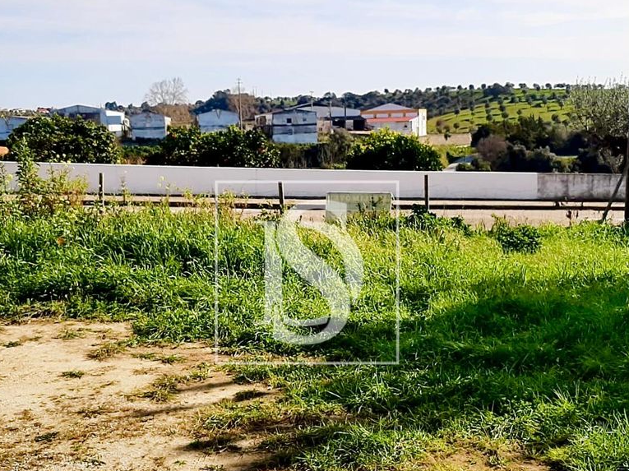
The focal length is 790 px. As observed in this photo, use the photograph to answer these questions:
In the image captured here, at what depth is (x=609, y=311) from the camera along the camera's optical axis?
7304 millimetres

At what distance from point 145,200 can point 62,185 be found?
5.49 feet

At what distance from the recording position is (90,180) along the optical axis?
25.1 m

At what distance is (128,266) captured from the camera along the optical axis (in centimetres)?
941

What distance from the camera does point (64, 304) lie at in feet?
28.0

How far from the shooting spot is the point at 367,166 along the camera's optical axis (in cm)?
2788

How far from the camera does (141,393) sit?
6030mm

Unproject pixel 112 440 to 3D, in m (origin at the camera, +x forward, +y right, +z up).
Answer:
(5.15, -1.34, -1.36)

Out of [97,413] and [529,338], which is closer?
[97,413]

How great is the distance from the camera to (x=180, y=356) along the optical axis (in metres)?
6.94

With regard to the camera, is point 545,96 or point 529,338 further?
point 545,96

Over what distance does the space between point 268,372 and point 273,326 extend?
3.82ft

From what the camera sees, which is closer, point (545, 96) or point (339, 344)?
point (339, 344)

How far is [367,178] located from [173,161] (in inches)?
311

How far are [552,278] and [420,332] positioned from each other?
247cm

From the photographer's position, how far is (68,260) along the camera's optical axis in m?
9.67

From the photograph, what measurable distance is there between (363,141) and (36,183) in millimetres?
18157

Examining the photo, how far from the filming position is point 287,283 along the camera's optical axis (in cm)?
886

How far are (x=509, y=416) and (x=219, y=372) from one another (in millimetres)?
2426

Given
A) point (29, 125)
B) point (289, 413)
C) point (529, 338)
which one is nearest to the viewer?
point (289, 413)

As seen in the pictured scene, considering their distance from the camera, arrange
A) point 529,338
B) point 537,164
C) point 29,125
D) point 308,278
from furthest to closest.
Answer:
point 537,164 → point 29,125 → point 308,278 → point 529,338

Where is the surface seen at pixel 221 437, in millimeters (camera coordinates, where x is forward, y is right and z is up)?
(5144, -615, -1339)

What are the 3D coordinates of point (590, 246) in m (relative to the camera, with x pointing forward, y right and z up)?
(10.88, 3.81, -0.15)
